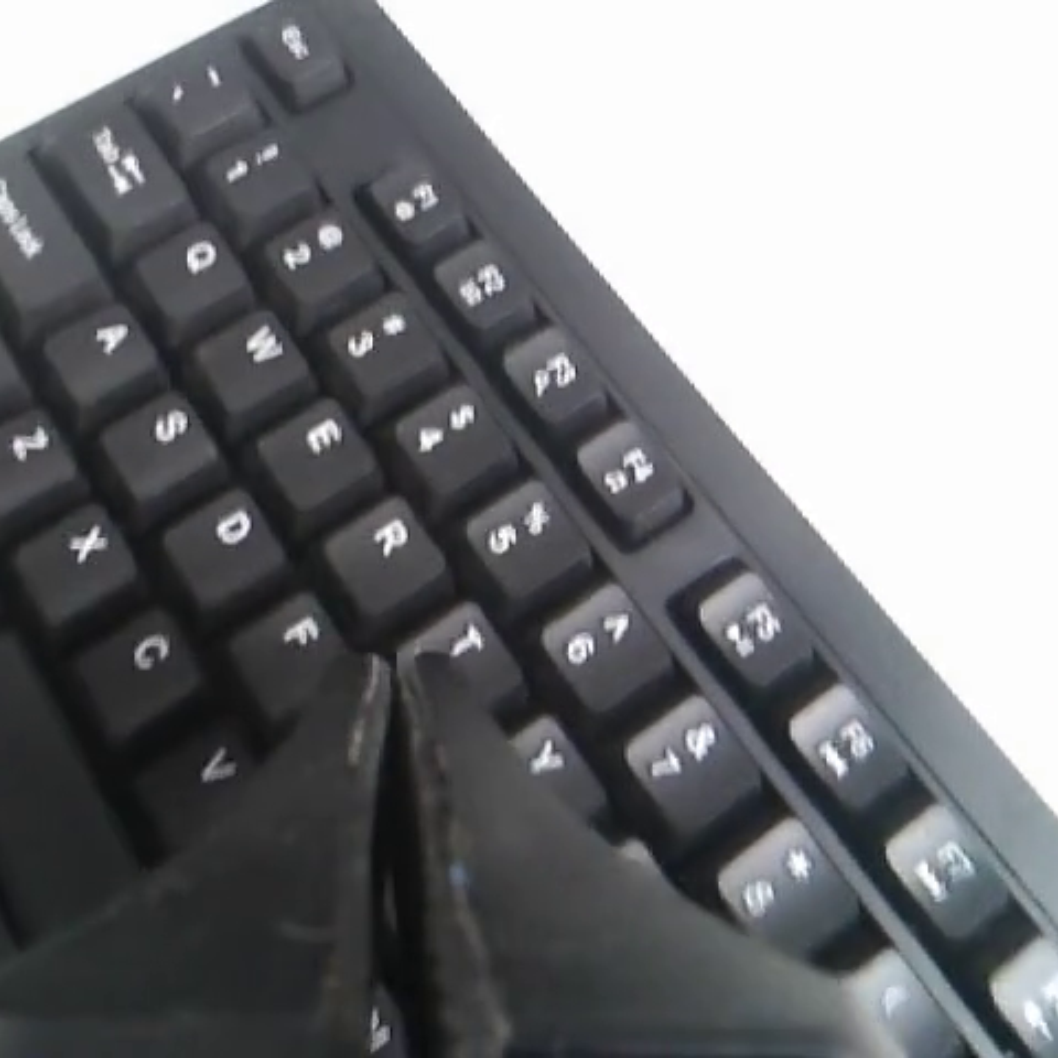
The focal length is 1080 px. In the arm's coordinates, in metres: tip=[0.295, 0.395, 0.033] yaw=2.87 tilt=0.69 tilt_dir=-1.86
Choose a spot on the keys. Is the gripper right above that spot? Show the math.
Keys: pixel (236, 532)
Where the gripper would land: (381, 802)
Gap right in the picture ≈ -0.022 m
Gap up in the picture ≈ 0.038 m
Picture right, in the arm's axes = (cos(yaw), sin(yaw)) = (cos(2.87), sin(2.87)) = (-0.963, 0.268)
Picture up, in the arm's axes = (-sin(yaw), cos(yaw)) = (-0.268, -0.963)
Move = gap right * picture right + gap up * picture up = -0.022 * (-0.963, 0.268) + 0.038 * (-0.268, -0.963) = (0.011, -0.042) m
Target = tip + move = (0.295, 0.395) + (0.011, -0.042) = (0.306, 0.353) m
Distance to move = sqrt(0.011^2 + (-0.042)^2) = 0.043 m
Lined up (within 0.02 m)? 0.043 >= 0.02, so no
